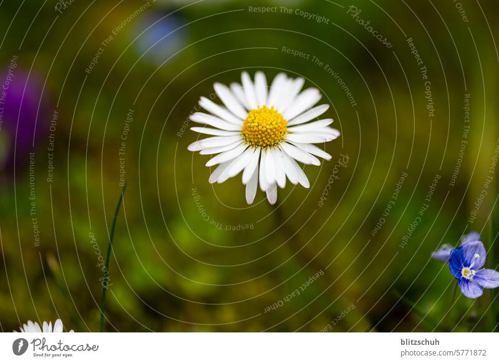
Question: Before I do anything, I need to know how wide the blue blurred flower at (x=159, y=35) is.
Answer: 0.010 m

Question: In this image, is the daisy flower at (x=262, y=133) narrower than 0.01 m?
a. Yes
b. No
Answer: b. No

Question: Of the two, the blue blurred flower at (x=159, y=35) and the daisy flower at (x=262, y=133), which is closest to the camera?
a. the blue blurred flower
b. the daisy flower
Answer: b. the daisy flower

